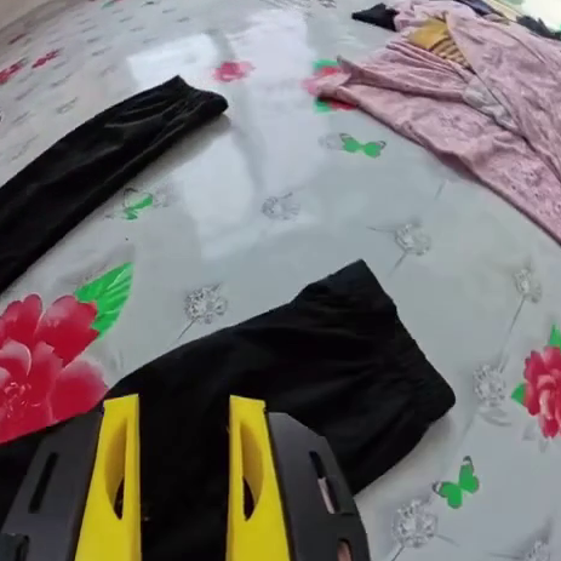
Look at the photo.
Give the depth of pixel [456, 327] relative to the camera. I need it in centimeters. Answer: 25.6 cm
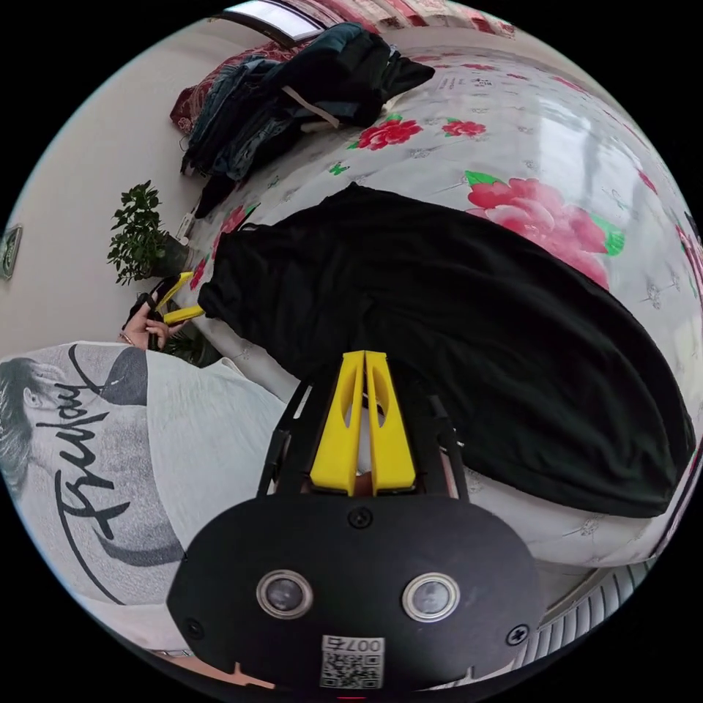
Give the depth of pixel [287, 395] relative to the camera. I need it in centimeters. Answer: 27.0 cm
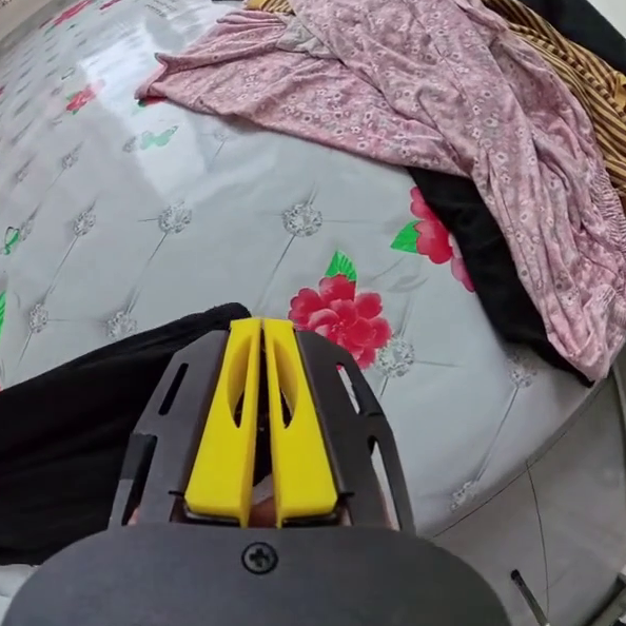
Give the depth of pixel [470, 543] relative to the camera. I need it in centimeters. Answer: 19.3 cm
